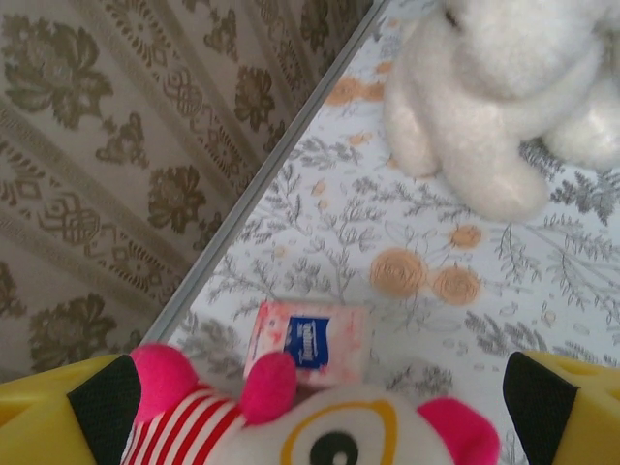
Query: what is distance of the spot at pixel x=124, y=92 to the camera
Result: In camera coordinates, the spot at pixel x=124, y=92 has a depth of 28.3 cm.
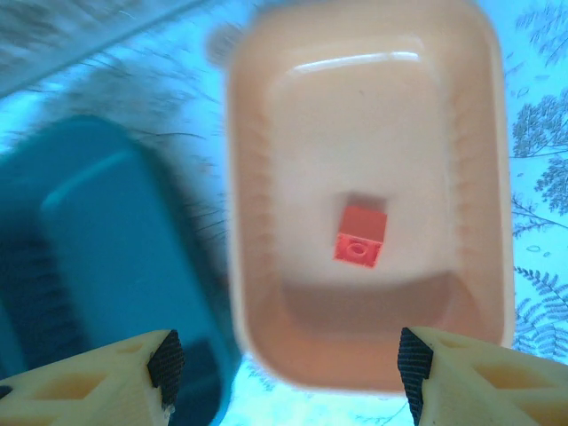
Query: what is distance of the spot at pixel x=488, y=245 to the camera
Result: In camera coordinates, the spot at pixel x=488, y=245 has a depth of 20.8 cm.
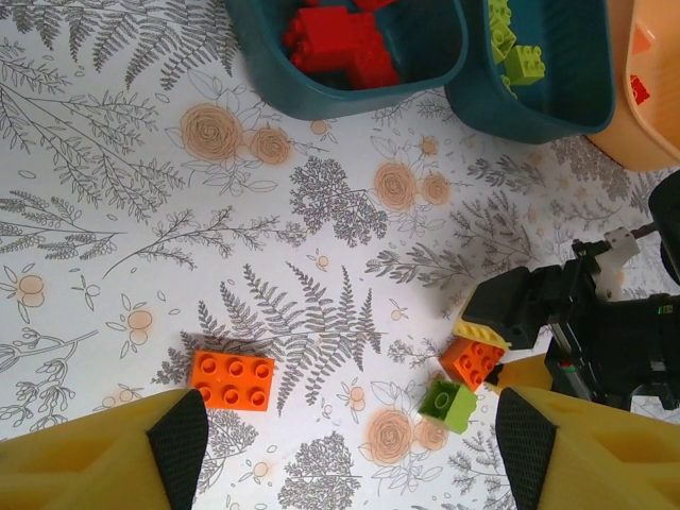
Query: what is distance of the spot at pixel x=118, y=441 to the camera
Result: In camera coordinates, the spot at pixel x=118, y=441 has a depth of 6.8 cm.
